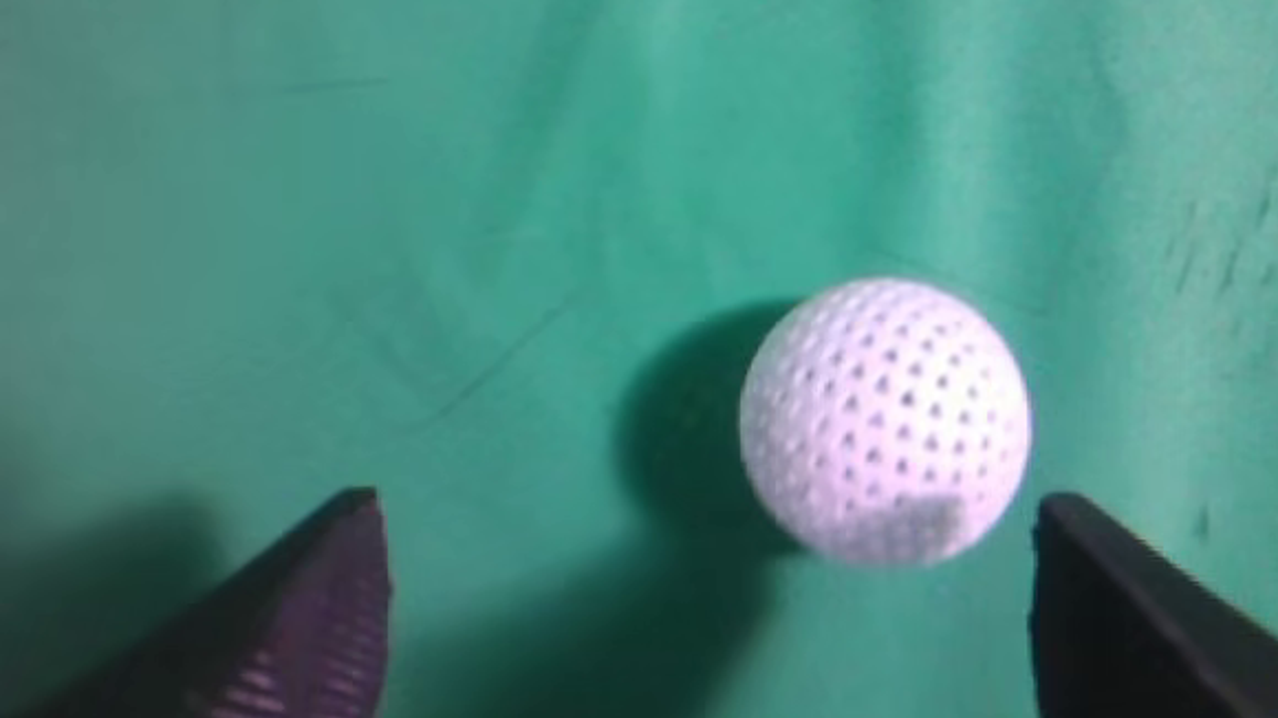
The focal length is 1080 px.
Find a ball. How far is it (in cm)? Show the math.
Pixel: (884, 419)
Opposite edges: (739, 421), (1030, 421)
Span in pixels = 1030 - 739 = 291 px
True span: about 4.1 cm
Distance = focal length * true span / span in pixels = 1080 * 4.1 / 291 = 15.2 cm
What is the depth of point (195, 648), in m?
0.081
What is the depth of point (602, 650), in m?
0.187
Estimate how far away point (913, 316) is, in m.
0.151
